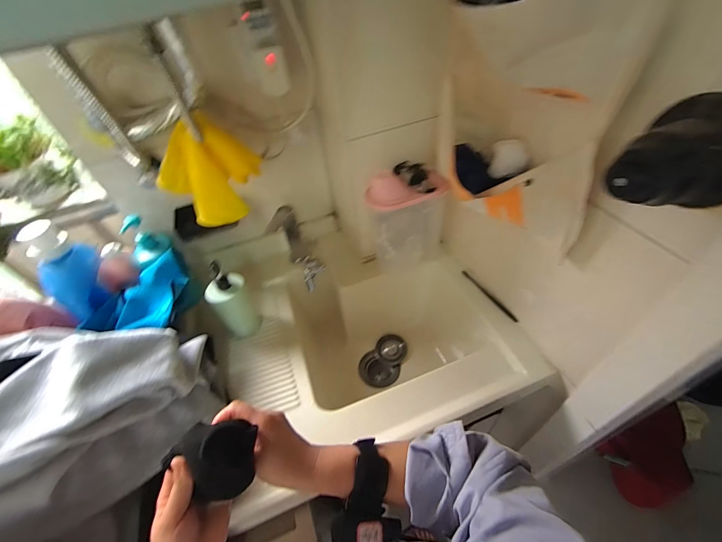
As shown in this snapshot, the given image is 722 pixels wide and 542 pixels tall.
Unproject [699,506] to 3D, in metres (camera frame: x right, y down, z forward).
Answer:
(1.260, 0.877, 1.205)

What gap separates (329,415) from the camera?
23.02 inches

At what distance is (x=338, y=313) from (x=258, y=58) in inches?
23.04

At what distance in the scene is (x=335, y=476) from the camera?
34.2cm

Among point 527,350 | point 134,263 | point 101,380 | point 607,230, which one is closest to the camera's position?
point 607,230

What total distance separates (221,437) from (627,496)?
57.44 inches

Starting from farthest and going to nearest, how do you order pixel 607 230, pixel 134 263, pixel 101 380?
pixel 134 263 > pixel 101 380 > pixel 607 230

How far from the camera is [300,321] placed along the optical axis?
0.788 metres

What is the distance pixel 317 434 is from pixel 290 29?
2.288ft

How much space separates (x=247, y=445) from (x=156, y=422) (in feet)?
0.941

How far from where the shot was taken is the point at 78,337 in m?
0.487

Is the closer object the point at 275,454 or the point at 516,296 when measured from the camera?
the point at 275,454

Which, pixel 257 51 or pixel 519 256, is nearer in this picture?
pixel 257 51

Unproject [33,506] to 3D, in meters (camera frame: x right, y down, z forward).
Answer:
(-0.395, 0.284, 0.391)

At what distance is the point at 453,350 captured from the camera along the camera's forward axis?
0.792 metres

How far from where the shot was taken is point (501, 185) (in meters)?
0.415

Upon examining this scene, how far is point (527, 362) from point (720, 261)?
0.340m

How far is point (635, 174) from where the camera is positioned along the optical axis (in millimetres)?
269

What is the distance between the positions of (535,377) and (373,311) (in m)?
0.419

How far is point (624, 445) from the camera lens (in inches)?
43.99

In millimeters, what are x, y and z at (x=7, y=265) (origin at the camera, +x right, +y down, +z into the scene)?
(-851, -13, 779)

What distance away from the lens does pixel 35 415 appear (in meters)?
0.420

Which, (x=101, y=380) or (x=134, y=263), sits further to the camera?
(x=134, y=263)
